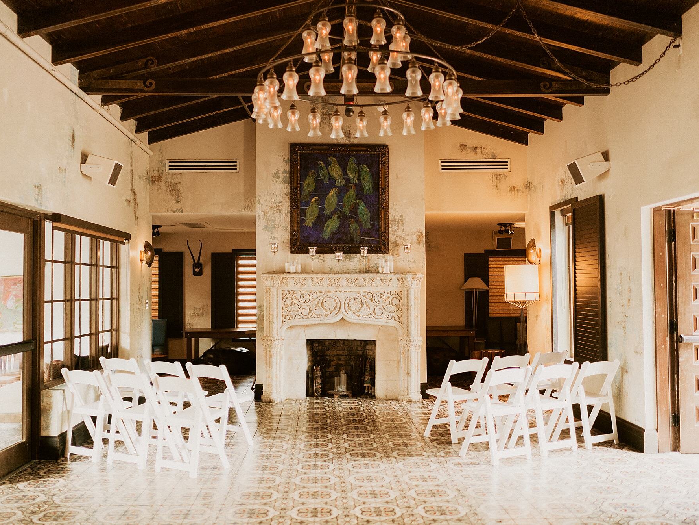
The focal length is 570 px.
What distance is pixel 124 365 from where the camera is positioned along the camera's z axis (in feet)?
17.9

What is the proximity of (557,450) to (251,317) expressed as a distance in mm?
7614

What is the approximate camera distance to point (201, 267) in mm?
11942

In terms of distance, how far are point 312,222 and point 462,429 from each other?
3.57 metres

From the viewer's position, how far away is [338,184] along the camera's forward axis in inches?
325

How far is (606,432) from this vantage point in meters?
6.14

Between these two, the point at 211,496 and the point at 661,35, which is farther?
the point at 661,35

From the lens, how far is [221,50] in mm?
6063

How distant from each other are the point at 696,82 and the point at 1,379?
6190 millimetres

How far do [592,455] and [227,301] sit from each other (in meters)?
8.14

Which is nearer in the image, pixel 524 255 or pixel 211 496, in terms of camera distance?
pixel 211 496

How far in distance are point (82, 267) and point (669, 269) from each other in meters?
6.04

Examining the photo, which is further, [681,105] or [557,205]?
[557,205]

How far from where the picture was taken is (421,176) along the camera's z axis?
8.35 metres

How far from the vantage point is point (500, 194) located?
8.86 meters

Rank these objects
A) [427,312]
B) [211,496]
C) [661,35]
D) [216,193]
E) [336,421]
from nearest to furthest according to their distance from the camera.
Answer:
[211,496]
[661,35]
[336,421]
[216,193]
[427,312]

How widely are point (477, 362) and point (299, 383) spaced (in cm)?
311

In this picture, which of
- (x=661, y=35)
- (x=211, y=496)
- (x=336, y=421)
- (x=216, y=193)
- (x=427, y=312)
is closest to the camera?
(x=211, y=496)

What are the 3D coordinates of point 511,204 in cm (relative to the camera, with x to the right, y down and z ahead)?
(250, -90, 886)

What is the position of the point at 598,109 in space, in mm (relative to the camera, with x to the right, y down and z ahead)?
(2746, -1687, 6372)

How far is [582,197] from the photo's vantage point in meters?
6.80

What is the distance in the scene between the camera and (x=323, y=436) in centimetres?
604

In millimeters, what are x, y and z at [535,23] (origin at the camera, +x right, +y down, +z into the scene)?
(1795, -2301, 5557)
